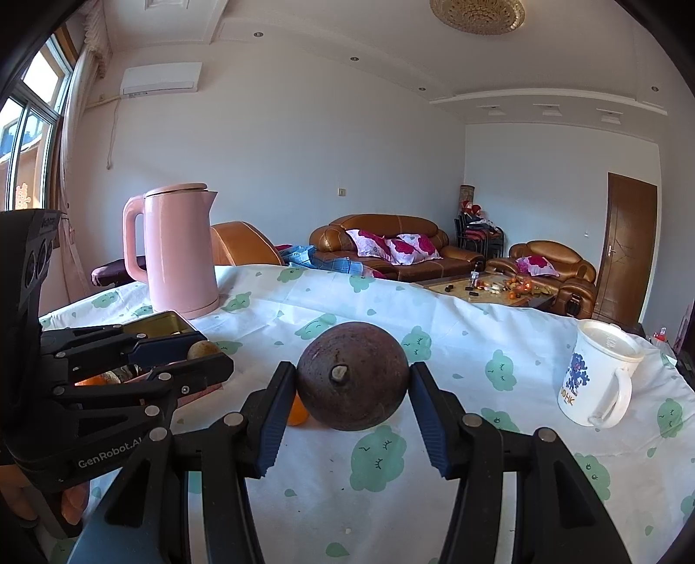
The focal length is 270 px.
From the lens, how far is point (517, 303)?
154.2 centimetres

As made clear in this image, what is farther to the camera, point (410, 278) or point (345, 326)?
point (410, 278)

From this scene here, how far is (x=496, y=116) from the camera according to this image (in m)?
3.090

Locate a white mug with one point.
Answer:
[602,373]

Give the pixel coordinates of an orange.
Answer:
[298, 412]

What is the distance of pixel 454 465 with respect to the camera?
61 millimetres

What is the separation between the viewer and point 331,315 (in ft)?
1.327

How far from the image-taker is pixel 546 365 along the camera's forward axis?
10.93 inches

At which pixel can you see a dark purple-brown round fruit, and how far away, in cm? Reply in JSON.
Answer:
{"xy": [353, 375], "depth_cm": 9.9}

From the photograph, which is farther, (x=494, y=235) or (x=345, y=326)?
(x=494, y=235)

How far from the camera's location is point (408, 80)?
2.648 meters

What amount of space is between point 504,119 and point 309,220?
3621 mm

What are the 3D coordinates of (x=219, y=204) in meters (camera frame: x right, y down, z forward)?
(-1.235, -0.886, 2.188)

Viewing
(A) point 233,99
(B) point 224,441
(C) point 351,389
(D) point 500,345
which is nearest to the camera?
(B) point 224,441

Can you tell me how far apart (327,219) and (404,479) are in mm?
2943

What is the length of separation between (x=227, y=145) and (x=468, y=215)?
344.2 cm

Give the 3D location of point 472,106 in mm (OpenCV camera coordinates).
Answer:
(1862, -2956, 2973)

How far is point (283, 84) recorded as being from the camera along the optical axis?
208.2cm

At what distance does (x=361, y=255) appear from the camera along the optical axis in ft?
7.976

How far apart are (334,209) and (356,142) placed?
2.936ft
